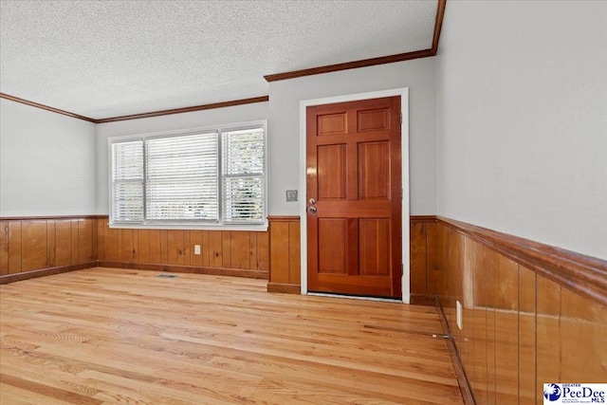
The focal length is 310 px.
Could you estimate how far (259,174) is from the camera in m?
4.07

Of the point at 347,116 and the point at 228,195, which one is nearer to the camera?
the point at 347,116

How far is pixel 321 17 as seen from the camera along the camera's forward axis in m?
2.36

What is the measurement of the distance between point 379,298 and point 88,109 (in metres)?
4.59

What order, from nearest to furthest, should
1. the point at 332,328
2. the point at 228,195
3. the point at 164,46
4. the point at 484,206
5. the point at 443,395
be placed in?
the point at 484,206
the point at 443,395
the point at 332,328
the point at 164,46
the point at 228,195

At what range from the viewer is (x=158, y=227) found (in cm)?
455

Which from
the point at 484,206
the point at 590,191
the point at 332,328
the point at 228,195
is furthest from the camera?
the point at 228,195

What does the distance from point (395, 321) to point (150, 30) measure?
118 inches

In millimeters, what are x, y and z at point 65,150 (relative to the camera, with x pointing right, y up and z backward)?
(-3454, 758, -4555)

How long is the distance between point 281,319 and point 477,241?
175 centimetres

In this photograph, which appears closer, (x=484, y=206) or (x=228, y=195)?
(x=484, y=206)

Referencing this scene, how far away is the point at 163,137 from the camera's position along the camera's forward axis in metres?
4.53

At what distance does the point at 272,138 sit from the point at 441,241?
1919 mm

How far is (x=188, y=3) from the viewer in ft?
7.09

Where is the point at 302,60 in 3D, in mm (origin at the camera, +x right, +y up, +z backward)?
(-14, 1369, -3016)

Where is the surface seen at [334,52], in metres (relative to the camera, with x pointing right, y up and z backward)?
(0.28, 1.38, -2.88)

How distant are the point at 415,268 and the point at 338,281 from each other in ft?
2.44

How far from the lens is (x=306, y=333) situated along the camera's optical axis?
2.20 meters

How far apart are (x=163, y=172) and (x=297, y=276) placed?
8.70 ft

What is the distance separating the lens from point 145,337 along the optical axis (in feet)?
7.04

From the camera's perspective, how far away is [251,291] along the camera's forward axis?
11.1 feet

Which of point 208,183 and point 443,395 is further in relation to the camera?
point 208,183

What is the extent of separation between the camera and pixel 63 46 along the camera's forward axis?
8.91 feet
